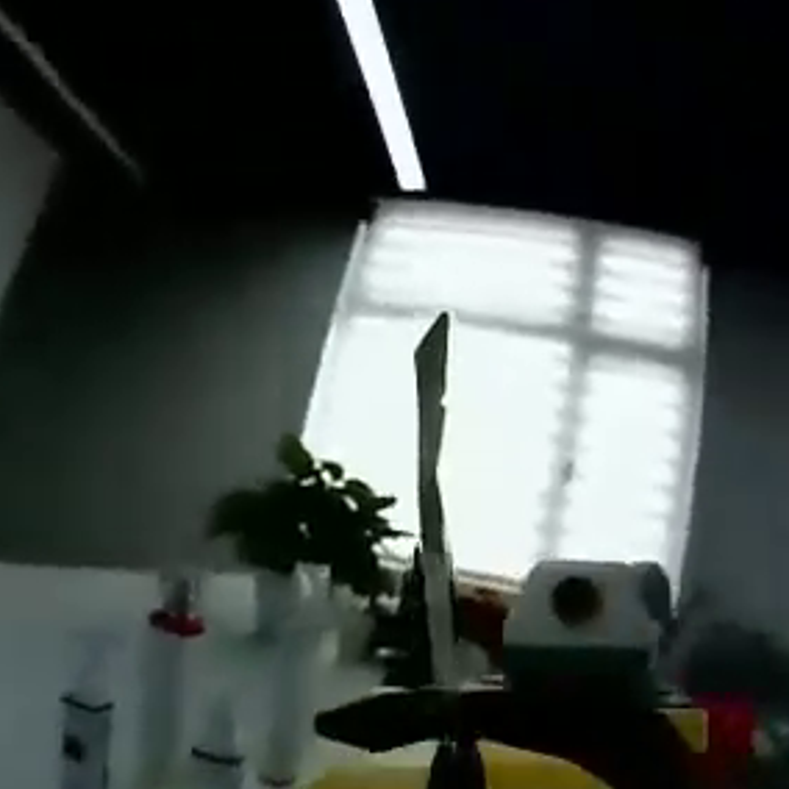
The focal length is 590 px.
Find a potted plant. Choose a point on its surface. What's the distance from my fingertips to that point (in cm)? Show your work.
Where the fingertips would meet: pixel (432, 703), depth ≈ 12.4 cm
Potted plant: pixel (312, 512), depth ≈ 104.1 cm
Forward = object depth - fingertip depth = 104.1 - 12.4 = 91.7 cm
Right of the fingertips ≈ -23.5 cm
Down from the fingertips ≈ 1.3 cm
Straight-line distance = sqrt(forward^2 + right^2 + down^2) = sqrt(91.7^2 + (-23.5)^2 + 1.3^2) = 94.7 cm
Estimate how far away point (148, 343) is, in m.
2.735
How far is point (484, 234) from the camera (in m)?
2.712
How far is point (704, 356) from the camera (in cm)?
246.9
